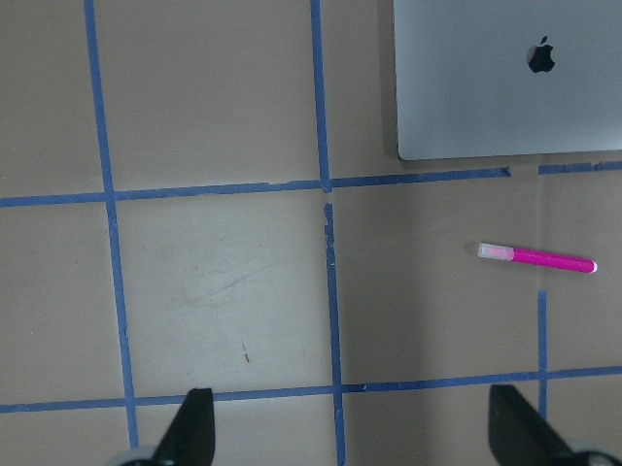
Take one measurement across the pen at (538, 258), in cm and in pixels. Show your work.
Physical size ≈ 13.5 cm
Edges: (477, 249), (596, 267)
Apparent size = √((596 - 477)² + (267 - 249)²) = 120 px
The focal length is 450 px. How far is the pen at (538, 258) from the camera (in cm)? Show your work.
Depth = focal length · physical size / apparent size = 450 · 13.5 / 120 = 50.6 cm
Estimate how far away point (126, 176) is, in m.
0.492
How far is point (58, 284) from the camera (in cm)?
50.4
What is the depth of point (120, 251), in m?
0.502
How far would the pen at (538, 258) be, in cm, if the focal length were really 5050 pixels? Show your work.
Depth = focal length · physical size / apparent size = 5050 · 13.5 / 120 = 568.1 cm
